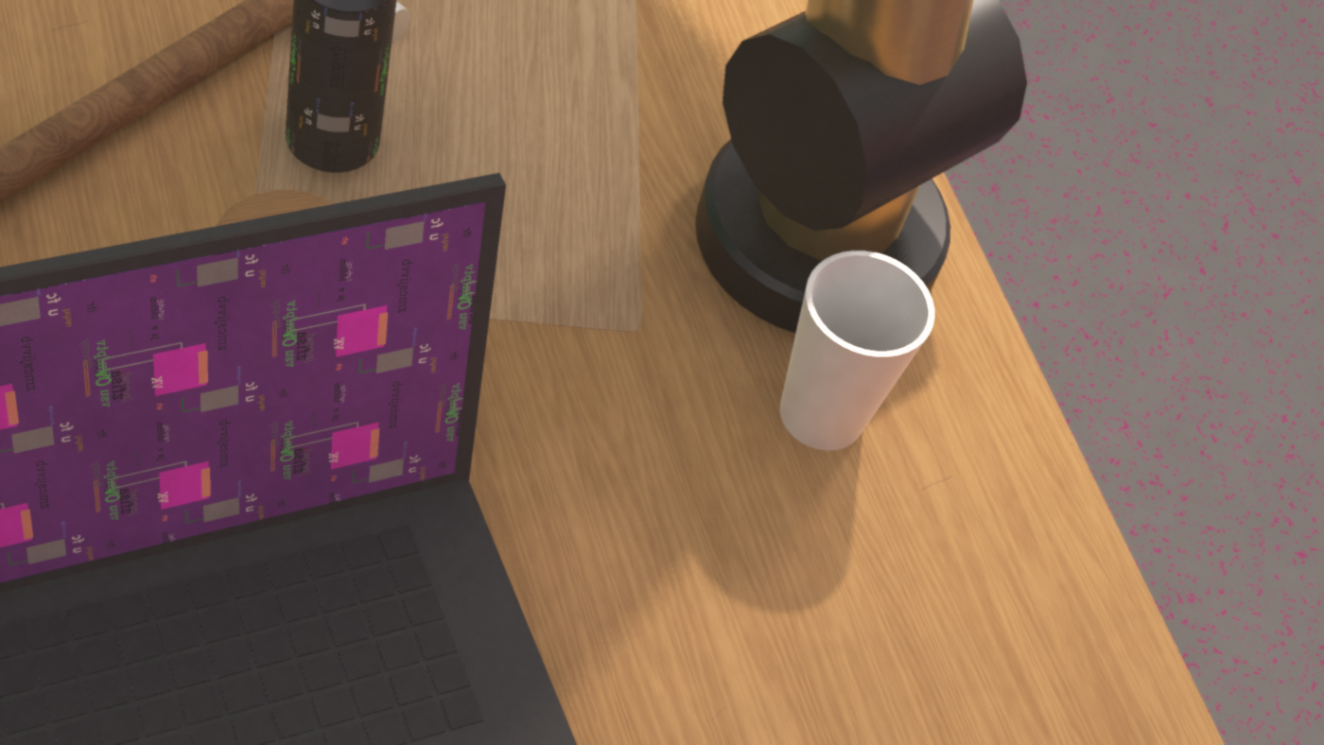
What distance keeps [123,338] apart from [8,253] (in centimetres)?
25.4

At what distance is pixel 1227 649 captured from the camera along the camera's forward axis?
6.539 feet

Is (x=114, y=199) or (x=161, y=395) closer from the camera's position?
(x=161, y=395)

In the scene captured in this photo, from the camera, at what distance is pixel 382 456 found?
1029 millimetres

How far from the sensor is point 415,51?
4.109 ft

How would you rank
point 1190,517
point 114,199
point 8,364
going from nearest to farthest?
1. point 8,364
2. point 114,199
3. point 1190,517

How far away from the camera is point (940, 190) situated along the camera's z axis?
126.6cm

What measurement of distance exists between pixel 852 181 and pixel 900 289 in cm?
6.6

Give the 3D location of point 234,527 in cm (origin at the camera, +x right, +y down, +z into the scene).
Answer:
(-20.6, 7.5, 102.4)

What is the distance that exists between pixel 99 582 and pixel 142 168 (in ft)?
0.877

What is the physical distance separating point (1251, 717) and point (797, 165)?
1.063 metres

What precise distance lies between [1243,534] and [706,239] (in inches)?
42.00

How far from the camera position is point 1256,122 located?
2421 mm

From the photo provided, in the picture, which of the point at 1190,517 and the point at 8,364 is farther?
the point at 1190,517

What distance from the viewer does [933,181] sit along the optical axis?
1270 mm

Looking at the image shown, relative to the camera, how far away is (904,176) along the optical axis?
108.5 centimetres

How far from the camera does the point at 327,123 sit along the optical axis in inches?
45.26

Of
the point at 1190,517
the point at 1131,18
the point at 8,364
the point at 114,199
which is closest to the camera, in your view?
the point at 8,364

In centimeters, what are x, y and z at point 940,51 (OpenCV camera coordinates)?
(13.9, -16.0, 106.2)

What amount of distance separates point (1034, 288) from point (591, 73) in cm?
103.9

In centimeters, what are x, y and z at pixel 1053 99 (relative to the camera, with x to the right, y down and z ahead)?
(43.8, -30.6, 238.1)

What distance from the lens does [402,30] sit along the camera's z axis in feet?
4.106

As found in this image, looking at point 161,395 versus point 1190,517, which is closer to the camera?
point 161,395
